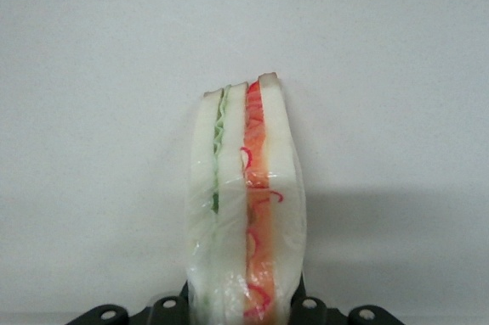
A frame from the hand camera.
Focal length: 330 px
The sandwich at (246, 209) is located 0.05 m from the end effector's fingertips.
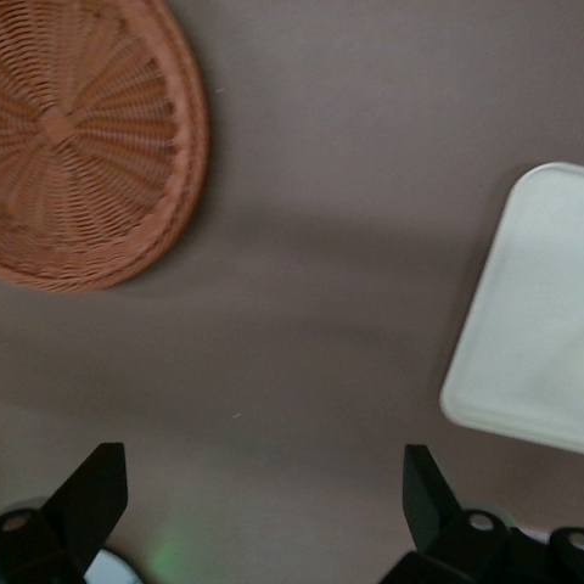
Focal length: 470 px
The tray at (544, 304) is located 0.37 m from the end effector's fingertips.
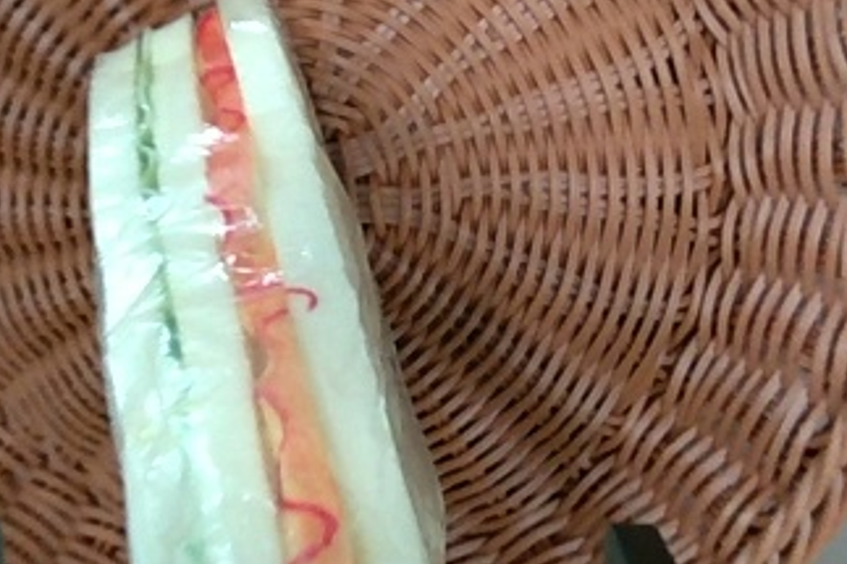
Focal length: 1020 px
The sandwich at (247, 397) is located 0.03 m from the end effector's fingertips.
